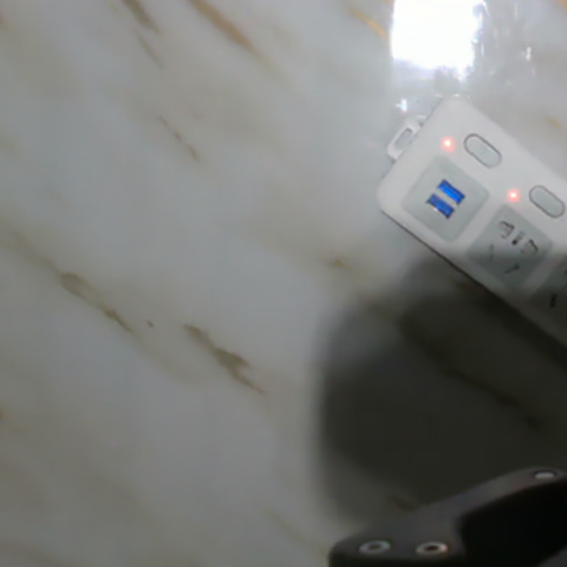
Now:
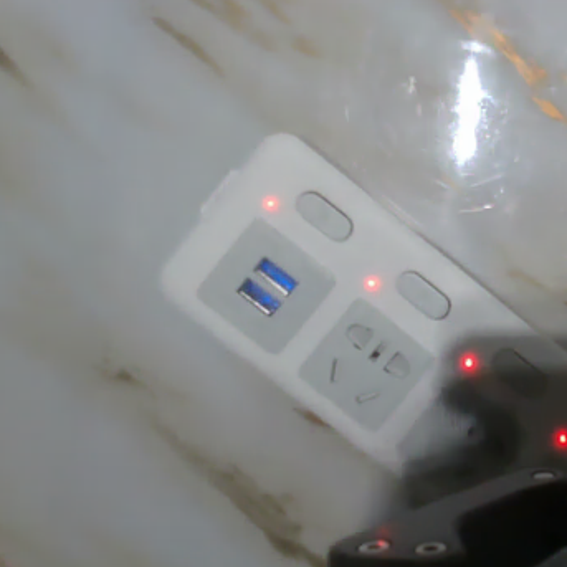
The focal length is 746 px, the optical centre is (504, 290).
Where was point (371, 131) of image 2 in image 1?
[500, 87]
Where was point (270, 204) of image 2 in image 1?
[447, 144]
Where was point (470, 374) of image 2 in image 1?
out of view
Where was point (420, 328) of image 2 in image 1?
[544, 223]
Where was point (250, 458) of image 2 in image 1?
[423, 314]
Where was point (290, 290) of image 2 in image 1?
[459, 200]
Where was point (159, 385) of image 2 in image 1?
[361, 267]
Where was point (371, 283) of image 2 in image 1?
[513, 195]
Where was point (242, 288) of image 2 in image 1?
[429, 200]
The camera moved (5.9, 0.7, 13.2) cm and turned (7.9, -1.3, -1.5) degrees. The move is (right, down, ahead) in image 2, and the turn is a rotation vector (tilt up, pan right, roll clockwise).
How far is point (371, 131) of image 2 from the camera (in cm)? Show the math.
Same point in image 1: (500, 87)
Lens distortion: small
Without the rotation = (500, 87) rotated by (-7.9, 1.3, 1.5) degrees = (521, 194)
Disparity in x = 521 - 371 = 150 px
Pixels from centre = 521 - 504 = 17 px
Depth = (focal length · move right - pixels from centre · move ahead) / disparity = (746 · 5.9 - 17 · 13.2) / 150 = (4401.4 - 224.4) / 150 = 4177 / 150 = 27.8 cm
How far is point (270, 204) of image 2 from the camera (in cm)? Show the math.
Same point in image 1: (447, 144)
Lens distortion: small
Without the rotation = (447, 144) rotated by (-7.9, 1.3, 1.5) degrees = (467, 248)
Disparity in x = 467 - 270 = 197 px
Pixels from centre = 467 - 504 = -37 px
Depth = (focal length · move right - pixels from centre · move ahead) / disparity = (746 · 5.9 - (-37) · 13.2) / 197 = (4401.4 - (-488.4)) / 197 = 4889.8 / 197 = 24.8 cm
